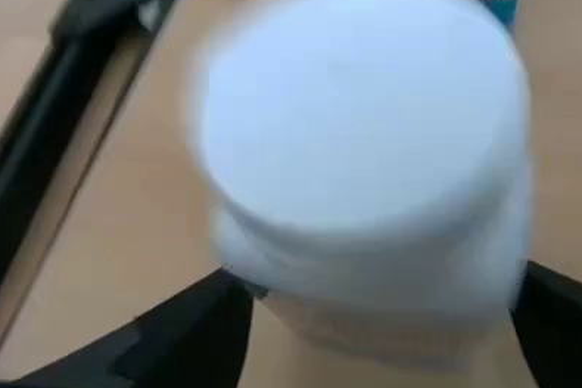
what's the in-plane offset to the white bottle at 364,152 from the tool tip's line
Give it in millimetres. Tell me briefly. Go 6 millimetres to the left and 41 millimetres up.
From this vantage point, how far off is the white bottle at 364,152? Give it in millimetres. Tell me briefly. It's roughly 59 millimetres from the lens.
